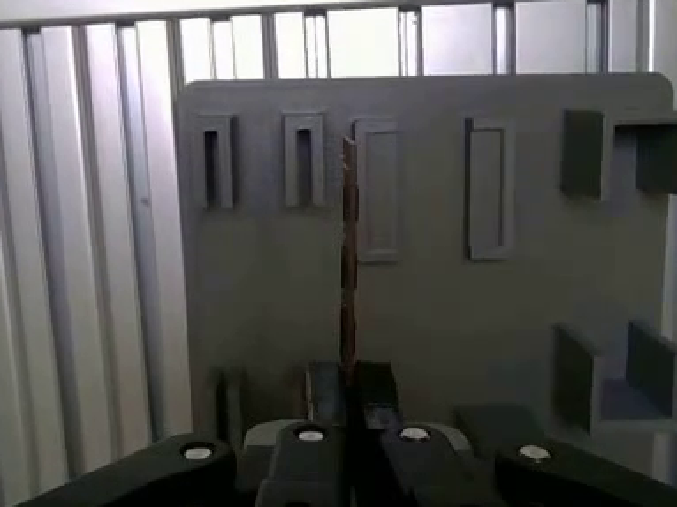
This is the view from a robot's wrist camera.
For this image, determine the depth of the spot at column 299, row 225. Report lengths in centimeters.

29.4

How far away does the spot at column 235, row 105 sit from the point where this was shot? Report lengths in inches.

11.1

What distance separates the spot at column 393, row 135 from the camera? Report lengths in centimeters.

28.2

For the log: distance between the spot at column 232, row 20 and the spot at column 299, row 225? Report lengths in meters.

0.090

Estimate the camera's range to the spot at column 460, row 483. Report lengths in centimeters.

10.2

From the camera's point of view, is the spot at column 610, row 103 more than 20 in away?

no

